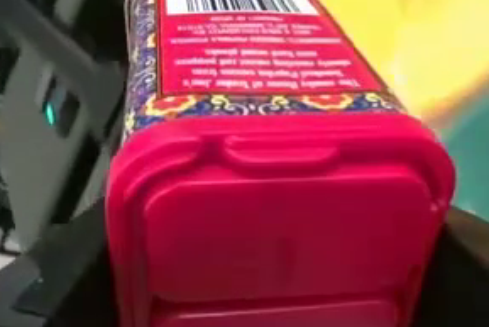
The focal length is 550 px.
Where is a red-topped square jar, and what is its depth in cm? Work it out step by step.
Position in the image: (276, 170)
Edges: (107, 188), (454, 188)
Size in pixels = 454 - 107 = 347 px
Actual size ~ 4.6 cm
Depth = focal length * actual size / size in pixels = 550 * 4.6 / 347 = 7.3 cm
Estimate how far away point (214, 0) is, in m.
0.11
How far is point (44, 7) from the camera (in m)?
0.60
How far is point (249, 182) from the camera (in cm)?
6.8
